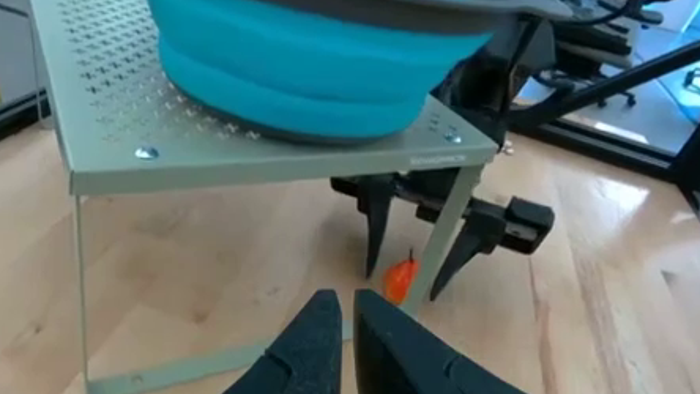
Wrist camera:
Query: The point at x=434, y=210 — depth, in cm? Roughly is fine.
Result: roughly 44 centimeters
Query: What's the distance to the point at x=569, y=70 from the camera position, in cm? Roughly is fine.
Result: roughly 110 centimeters
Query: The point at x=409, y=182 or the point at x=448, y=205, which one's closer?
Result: the point at x=448, y=205
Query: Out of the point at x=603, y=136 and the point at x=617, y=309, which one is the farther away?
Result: the point at x=603, y=136
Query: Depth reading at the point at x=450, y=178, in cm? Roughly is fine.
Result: roughly 42 centimeters
